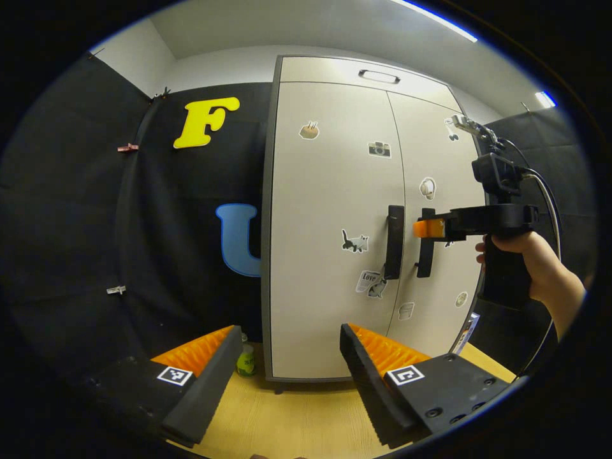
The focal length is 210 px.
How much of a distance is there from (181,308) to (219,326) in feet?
0.63

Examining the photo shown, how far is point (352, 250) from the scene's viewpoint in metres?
0.37

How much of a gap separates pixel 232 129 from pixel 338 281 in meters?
0.78

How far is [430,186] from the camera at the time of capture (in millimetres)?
368

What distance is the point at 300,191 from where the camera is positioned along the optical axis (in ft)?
1.18

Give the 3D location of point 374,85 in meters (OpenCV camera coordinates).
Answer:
(0.181, -0.402, 0.365)

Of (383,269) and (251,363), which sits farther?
(251,363)

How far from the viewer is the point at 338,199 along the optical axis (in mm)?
362

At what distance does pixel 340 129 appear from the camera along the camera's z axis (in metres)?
0.36

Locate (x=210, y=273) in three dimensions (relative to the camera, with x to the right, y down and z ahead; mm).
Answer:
(-371, 199, 721)

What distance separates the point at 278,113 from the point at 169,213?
2.036 feet

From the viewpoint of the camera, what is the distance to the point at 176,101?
2.220ft

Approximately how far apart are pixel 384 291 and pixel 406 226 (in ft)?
0.50

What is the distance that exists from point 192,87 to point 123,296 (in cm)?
122.2

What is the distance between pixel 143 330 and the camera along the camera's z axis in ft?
2.07

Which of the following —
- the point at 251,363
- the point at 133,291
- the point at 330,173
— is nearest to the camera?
the point at 330,173

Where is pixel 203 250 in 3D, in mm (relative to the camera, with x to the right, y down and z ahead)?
(-397, 94, 715)

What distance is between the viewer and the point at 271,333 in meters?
0.37

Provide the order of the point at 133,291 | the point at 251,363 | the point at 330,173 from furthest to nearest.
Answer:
the point at 133,291 → the point at 251,363 → the point at 330,173

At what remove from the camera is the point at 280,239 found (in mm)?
361

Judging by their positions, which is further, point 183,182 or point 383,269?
point 183,182

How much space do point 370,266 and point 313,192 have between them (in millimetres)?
189
